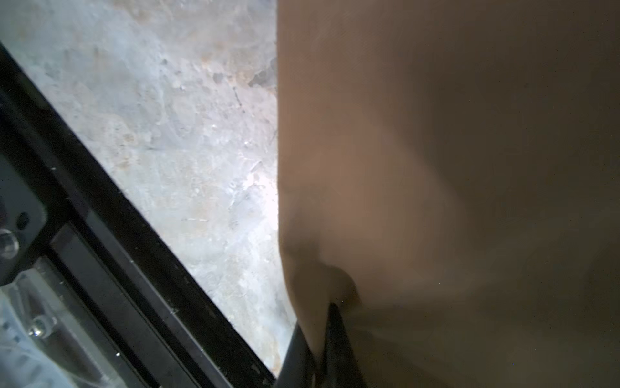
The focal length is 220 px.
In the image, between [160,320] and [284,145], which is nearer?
[284,145]

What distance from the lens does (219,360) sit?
11.3 centimetres

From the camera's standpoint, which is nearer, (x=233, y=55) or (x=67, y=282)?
(x=233, y=55)

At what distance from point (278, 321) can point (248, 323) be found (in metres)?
0.015

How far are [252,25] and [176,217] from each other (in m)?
0.087

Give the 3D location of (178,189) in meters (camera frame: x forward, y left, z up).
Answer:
(0.104, 0.065, 0.001)

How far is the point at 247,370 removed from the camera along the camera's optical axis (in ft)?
0.366

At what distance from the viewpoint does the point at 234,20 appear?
8.9 cm

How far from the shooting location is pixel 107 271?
11.7cm

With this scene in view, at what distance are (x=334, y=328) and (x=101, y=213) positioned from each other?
0.417ft

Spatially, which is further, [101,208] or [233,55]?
[101,208]

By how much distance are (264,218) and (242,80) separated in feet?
0.185

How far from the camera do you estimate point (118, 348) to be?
12.1 centimetres

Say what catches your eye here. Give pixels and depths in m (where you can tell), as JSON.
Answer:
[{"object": "marbled tabletop", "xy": [201, 134], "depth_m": 0.098}, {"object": "tan-brown skirt", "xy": [469, 168]}]

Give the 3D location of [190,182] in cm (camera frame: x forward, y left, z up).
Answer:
(10.2, 5.8, 0.5)

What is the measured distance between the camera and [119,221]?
0.112 m

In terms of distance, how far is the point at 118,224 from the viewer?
0.368 feet

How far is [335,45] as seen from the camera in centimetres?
8.4
